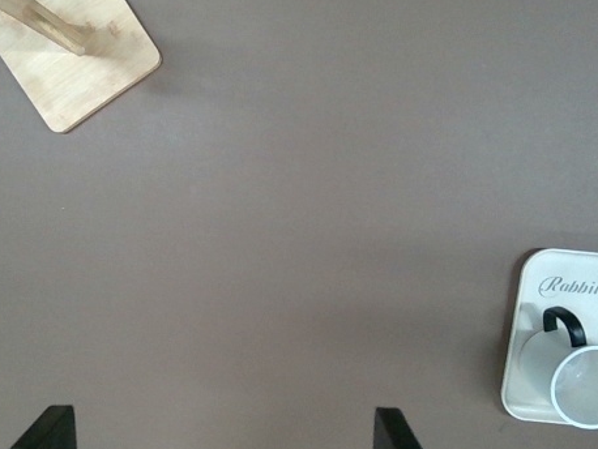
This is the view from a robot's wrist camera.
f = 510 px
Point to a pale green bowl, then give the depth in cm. No pale green bowl in view, so I can't say.
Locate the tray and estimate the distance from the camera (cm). (532, 328), 65.0cm
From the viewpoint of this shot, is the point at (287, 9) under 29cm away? no
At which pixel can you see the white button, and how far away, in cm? No white button in view, so I can't say.
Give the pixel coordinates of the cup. (592, 383)
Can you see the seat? no
